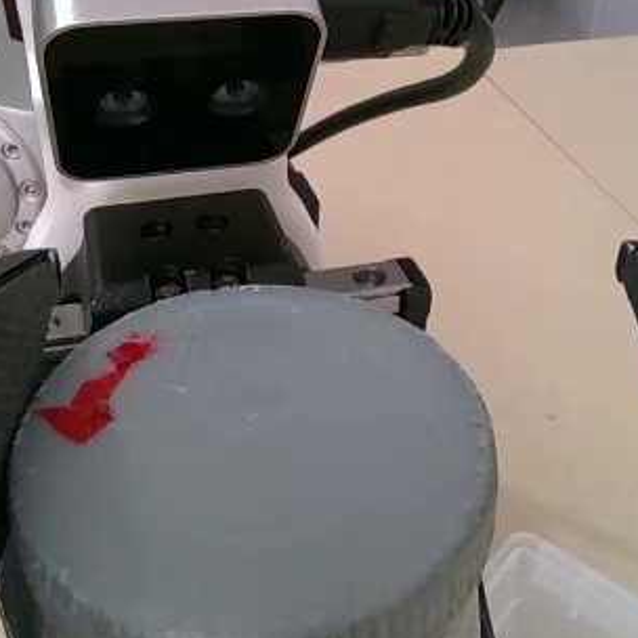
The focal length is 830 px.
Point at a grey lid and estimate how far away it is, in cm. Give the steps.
Pixel: (265, 536)
Edge pixels: (13, 497), (494, 497)
Apparent size = 494 - 13 = 481 px
True size ≈ 4.4 cm
Distance = focal length · true size / apparent size = 830 · 4.4 / 481 = 7.6 cm
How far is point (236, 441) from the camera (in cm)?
7.9
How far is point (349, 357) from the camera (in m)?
0.09
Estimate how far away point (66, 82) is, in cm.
11.9
